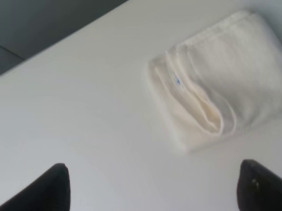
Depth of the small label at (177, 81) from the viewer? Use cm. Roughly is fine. 42 cm
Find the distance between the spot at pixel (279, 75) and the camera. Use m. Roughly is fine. 0.38 m
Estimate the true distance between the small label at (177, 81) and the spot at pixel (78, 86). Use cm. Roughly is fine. 17 cm
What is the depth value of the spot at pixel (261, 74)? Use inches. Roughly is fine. 15 in
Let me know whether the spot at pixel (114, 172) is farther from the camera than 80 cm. no
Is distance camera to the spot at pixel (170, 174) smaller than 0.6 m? yes
